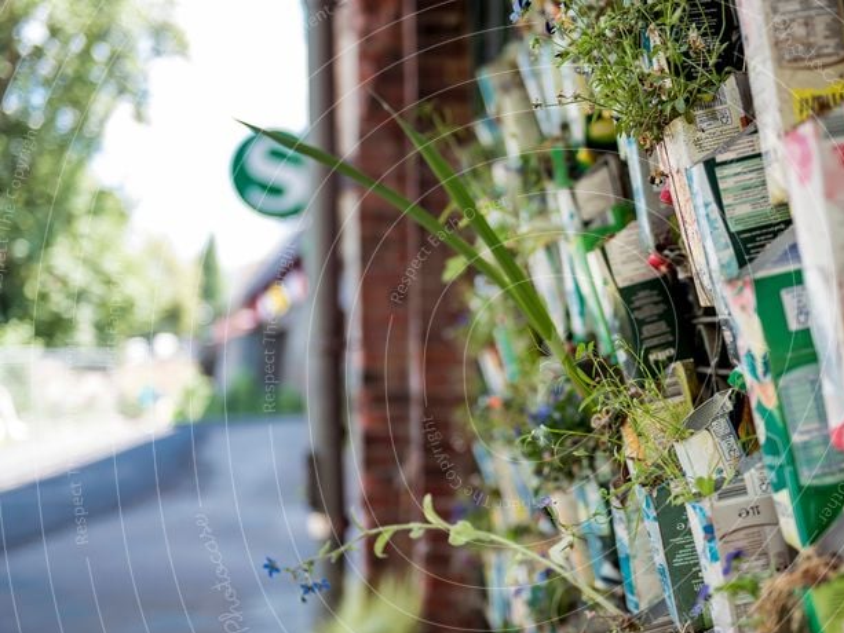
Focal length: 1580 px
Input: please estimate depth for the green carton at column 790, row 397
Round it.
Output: 0.99 m
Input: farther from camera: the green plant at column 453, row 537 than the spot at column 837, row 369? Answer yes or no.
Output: yes
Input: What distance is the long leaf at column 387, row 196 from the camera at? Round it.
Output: 1.13 m
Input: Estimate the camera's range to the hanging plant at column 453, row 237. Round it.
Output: 1.13 m
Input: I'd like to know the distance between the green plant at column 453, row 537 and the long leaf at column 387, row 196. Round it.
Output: 0.27 m
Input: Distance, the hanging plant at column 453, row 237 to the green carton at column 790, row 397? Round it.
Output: 0.29 m
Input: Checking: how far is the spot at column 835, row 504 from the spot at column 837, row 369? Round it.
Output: 0.09 m
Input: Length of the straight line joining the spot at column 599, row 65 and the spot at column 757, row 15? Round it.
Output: 0.13 m
